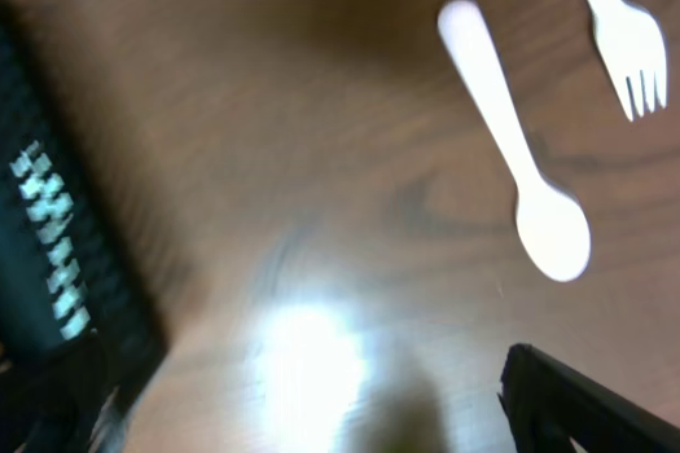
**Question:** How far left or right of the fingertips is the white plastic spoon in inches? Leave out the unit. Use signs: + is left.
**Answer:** -5.4

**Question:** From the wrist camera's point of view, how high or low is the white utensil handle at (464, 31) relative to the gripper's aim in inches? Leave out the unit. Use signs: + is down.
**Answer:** -2.7

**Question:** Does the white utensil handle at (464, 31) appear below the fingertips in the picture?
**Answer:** no

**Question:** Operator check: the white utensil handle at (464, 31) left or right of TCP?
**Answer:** right

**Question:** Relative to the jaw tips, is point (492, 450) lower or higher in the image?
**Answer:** lower

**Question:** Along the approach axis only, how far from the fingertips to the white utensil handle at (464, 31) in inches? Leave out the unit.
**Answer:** 6.8

